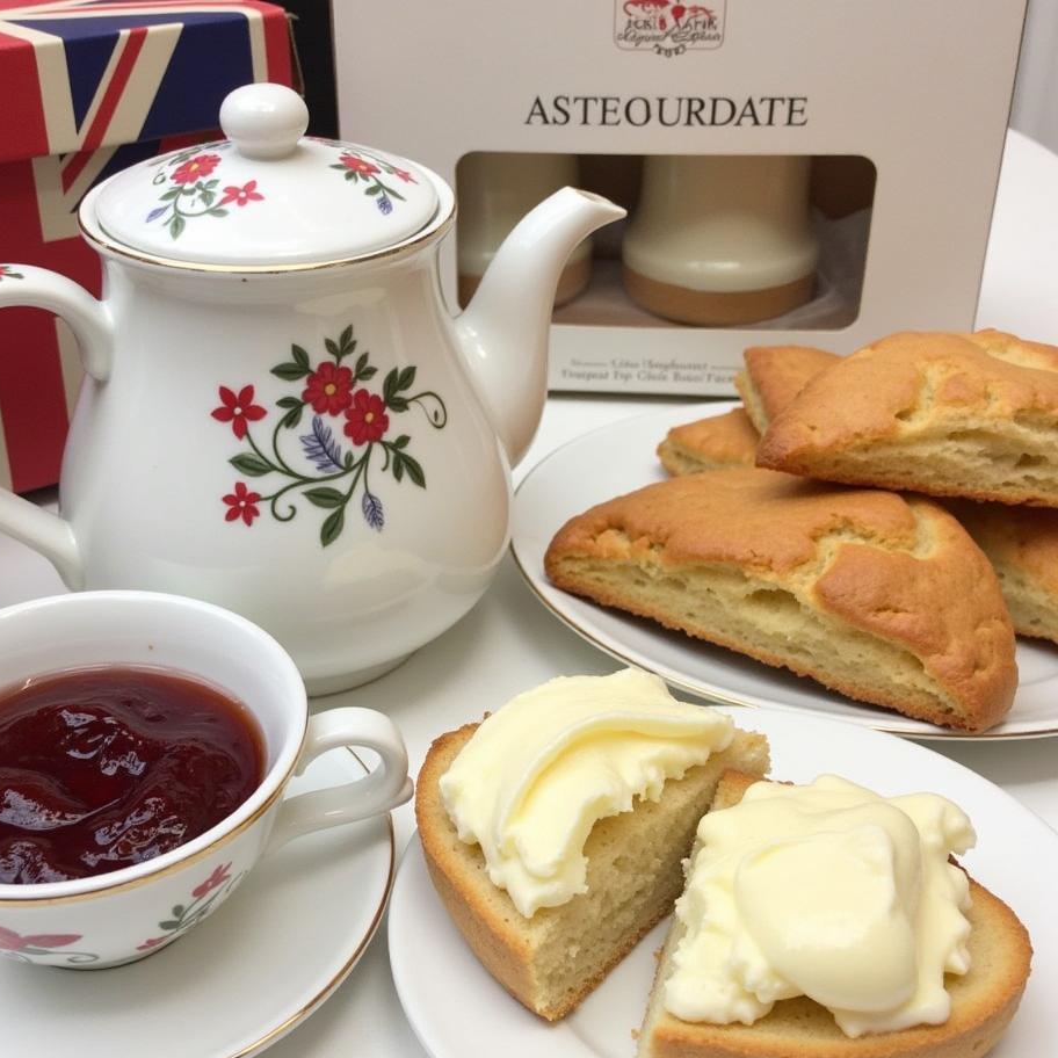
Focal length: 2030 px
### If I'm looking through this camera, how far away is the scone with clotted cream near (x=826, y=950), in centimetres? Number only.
43

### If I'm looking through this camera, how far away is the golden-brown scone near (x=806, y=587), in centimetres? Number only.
56

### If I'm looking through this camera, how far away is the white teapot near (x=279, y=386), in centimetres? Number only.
52

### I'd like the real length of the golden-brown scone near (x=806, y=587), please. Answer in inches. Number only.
5

